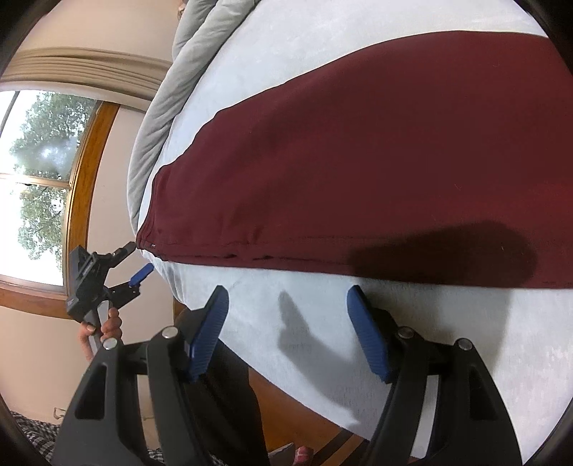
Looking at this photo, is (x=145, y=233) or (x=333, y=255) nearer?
(x=333, y=255)

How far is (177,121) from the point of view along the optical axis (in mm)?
561

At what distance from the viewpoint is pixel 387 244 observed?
10.5 centimetres

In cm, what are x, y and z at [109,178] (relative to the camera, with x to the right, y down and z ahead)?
(-110.8, -36.3, 100.1)

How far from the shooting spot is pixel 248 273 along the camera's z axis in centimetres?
20.1

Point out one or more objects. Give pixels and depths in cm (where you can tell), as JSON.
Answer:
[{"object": "pants", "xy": [358, 161], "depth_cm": 12.2}, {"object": "window", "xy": [36, 179]}]

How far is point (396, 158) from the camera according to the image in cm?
10.4

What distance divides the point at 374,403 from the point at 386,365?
71 millimetres

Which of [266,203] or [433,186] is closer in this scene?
[433,186]

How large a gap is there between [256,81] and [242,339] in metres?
0.330

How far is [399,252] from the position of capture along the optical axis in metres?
0.100

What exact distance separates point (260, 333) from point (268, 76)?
30.2 cm

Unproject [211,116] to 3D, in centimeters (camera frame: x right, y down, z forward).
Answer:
(-14.3, -22.7, 35.4)

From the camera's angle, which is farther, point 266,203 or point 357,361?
point 266,203

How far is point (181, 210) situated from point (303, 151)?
0.225 m

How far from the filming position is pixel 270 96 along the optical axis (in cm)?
19.0

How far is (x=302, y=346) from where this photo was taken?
0.146 m

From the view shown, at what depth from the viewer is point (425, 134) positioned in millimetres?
88
